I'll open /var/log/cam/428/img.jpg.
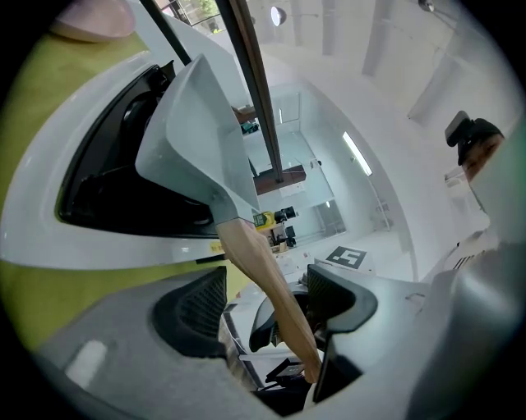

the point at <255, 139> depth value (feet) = 11.7
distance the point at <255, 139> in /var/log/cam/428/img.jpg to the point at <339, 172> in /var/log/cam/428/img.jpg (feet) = 8.8
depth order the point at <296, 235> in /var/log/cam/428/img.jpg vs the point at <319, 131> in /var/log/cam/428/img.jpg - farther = point at <296, 235> in /var/log/cam/428/img.jpg
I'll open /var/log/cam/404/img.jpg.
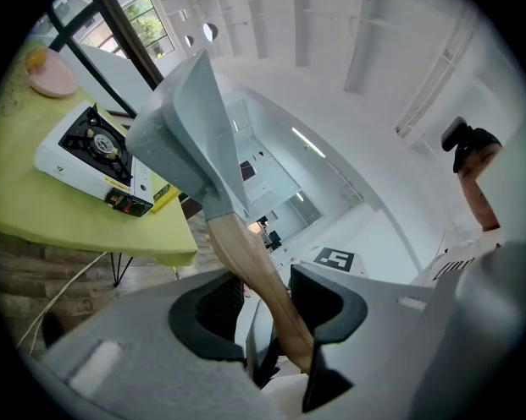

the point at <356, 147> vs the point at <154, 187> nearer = point at <154, 187>
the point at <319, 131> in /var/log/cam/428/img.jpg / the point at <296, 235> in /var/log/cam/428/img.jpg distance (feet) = 15.4
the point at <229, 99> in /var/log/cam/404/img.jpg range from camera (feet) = 8.1
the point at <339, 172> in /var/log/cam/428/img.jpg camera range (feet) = 10.1
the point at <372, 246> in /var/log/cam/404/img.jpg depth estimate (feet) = 3.2
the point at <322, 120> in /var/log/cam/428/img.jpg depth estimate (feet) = 10.5
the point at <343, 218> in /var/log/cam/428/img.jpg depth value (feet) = 9.4
